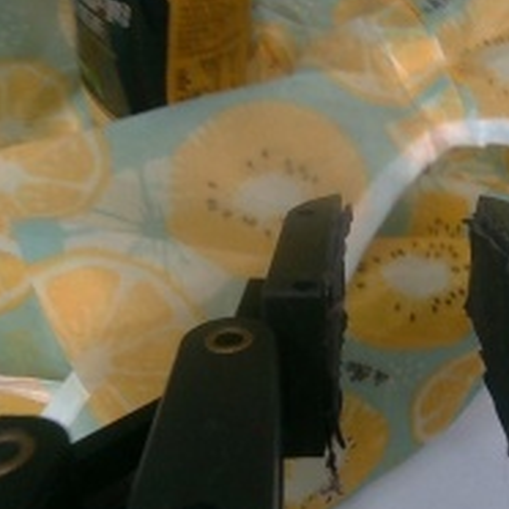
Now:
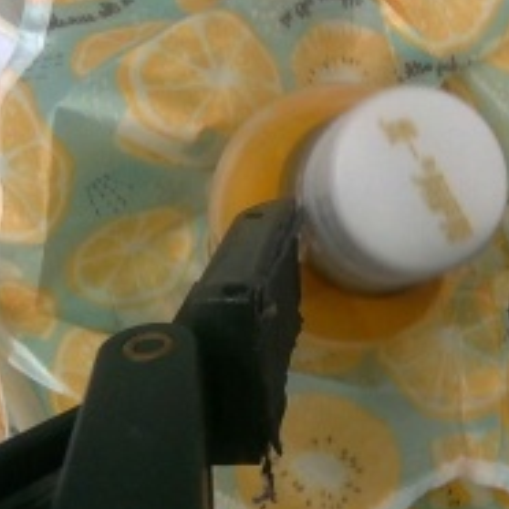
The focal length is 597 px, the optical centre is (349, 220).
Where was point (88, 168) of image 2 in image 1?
out of view
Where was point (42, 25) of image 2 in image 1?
out of view
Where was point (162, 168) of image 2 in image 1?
out of view
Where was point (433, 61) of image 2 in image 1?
out of view
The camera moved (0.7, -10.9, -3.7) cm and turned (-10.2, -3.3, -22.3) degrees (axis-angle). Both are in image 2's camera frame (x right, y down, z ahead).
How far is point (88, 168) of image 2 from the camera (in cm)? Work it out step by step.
In image 1: out of view, so can't triangulate
Estimated depth ≈ 17.7 cm
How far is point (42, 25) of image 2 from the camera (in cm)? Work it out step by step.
In image 1: out of view, so can't triangulate
Estimated depth ≈ 17.4 cm
